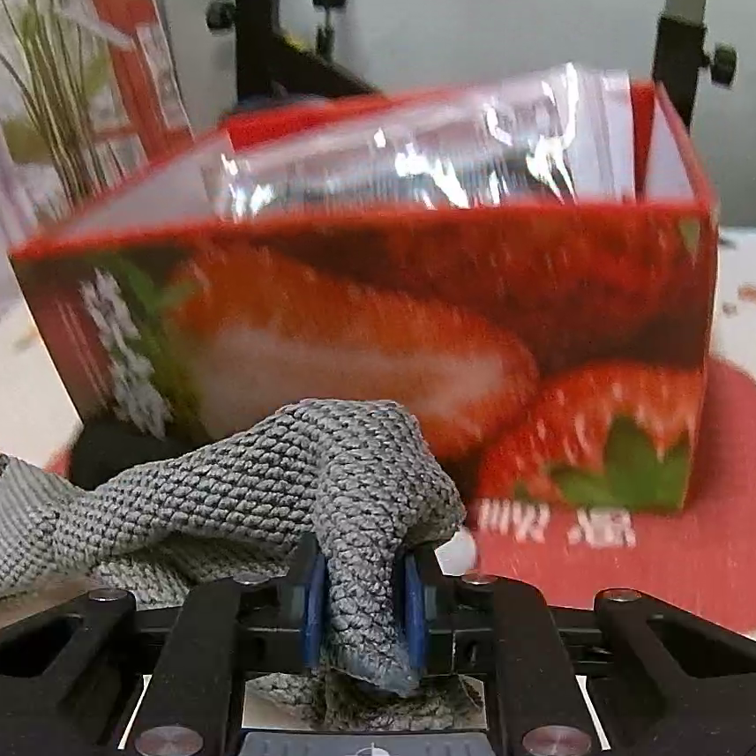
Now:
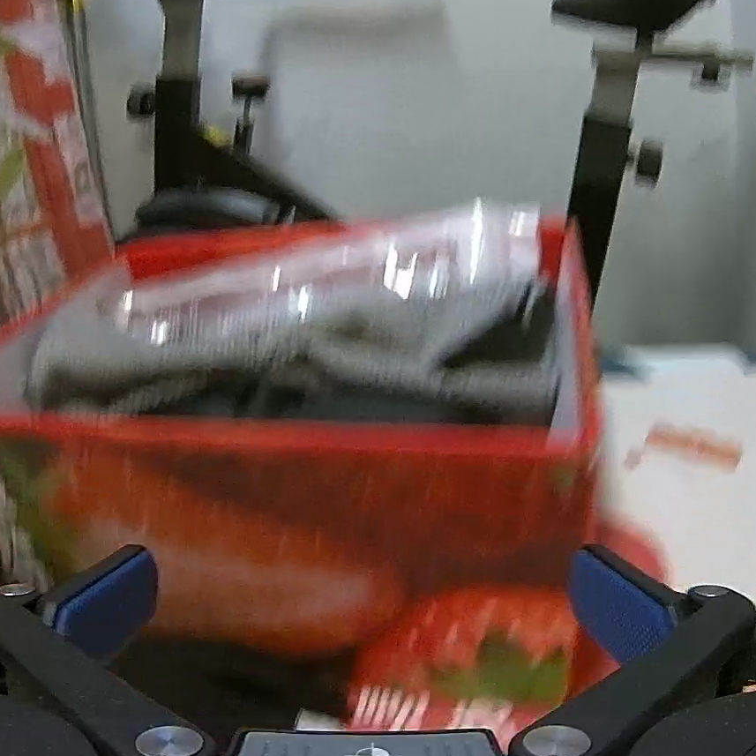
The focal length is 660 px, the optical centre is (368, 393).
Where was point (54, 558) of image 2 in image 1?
[174, 382]
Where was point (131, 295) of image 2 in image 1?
[235, 161]
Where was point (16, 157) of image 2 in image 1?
[101, 62]
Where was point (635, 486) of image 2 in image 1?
[732, 330]
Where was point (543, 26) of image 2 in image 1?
out of view
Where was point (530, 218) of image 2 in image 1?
[621, 80]
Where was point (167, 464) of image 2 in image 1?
[307, 250]
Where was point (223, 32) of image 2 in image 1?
out of view
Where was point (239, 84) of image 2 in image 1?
out of view
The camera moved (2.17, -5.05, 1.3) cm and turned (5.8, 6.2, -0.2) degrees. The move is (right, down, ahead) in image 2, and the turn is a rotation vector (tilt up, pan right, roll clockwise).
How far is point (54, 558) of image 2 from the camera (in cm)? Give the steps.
In image 1: (174, 382)
Lens distortion: too large to triangulate
Depth ≈ 26.3 cm
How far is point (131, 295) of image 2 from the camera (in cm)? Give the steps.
In image 1: (235, 161)
Lens distortion: too large to triangulate
Depth ≈ 41.9 cm
